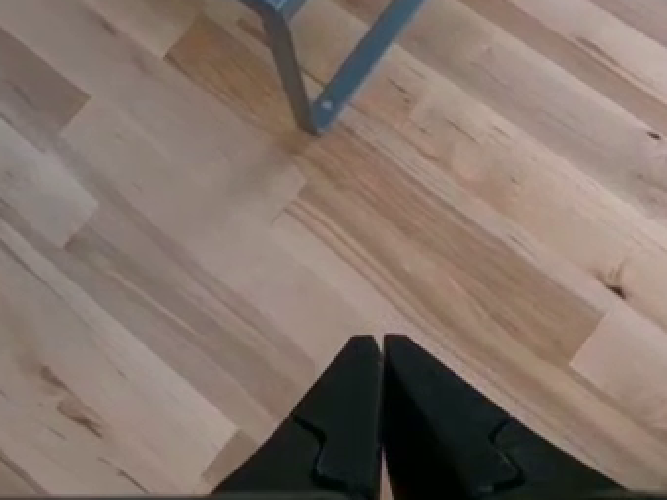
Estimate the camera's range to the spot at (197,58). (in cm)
38.3 cm.
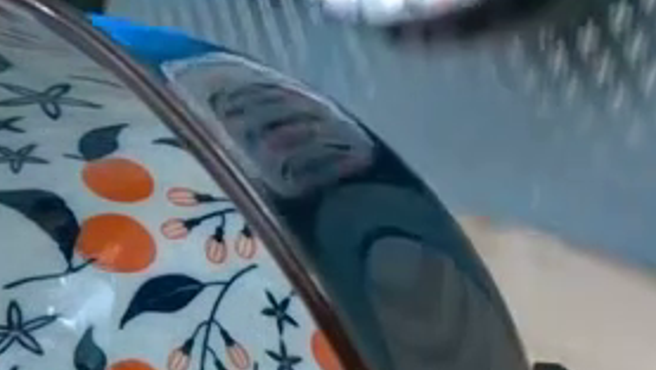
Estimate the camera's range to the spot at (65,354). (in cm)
15.5 cm.
